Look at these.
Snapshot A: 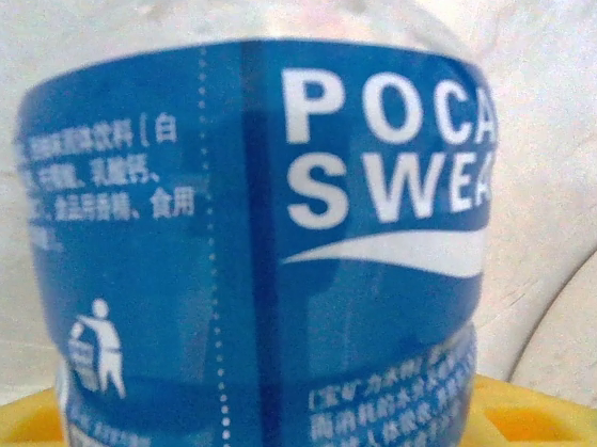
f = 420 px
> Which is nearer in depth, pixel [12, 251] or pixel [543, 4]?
pixel [12, 251]
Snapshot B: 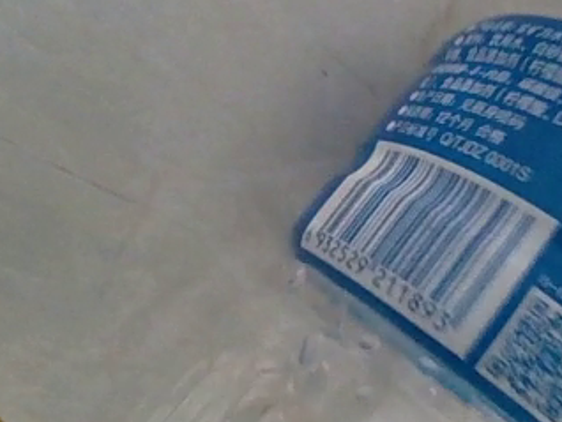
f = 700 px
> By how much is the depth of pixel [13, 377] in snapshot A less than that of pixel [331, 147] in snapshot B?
0.037 m
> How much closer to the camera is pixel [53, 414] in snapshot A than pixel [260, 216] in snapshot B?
0.055 m
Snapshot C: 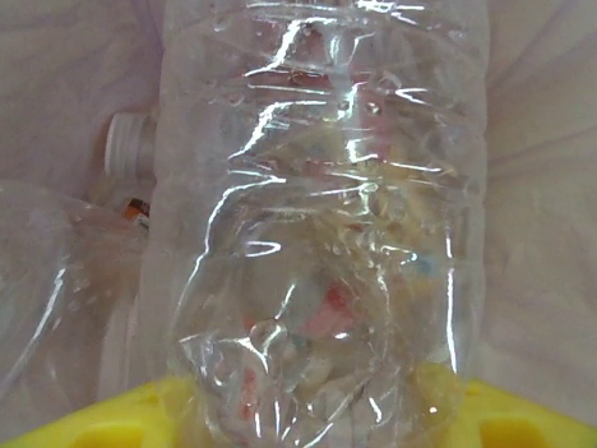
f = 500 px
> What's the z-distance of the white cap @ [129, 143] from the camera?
around 0.283 m
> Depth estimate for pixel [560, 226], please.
around 0.215 m
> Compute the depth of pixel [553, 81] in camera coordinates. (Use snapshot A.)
around 0.142 m
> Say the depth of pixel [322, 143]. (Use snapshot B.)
around 0.126 m
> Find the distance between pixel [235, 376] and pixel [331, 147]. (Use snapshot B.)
around 0.045 m
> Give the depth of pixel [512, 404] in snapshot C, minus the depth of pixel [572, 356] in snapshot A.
-0.100 m
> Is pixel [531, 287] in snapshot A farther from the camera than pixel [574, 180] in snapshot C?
no
